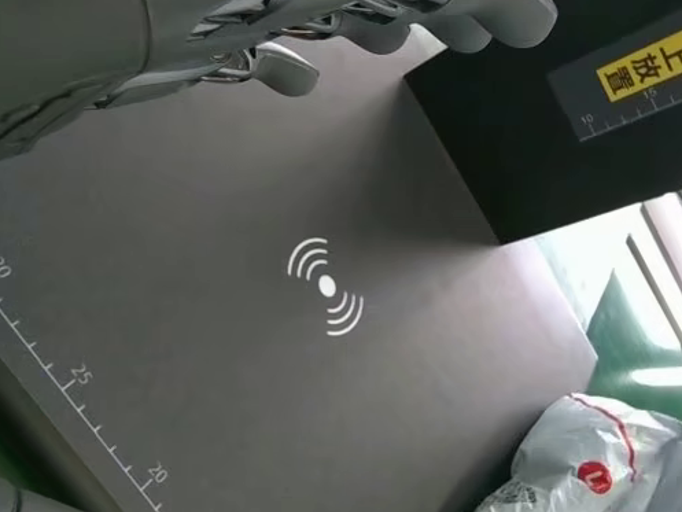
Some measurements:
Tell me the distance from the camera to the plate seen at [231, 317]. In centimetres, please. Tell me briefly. 25.6 cm from the camera.
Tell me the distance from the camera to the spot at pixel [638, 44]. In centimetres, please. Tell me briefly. 29.5 cm from the camera.
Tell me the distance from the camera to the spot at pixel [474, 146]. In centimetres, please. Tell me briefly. 38.3 cm from the camera.
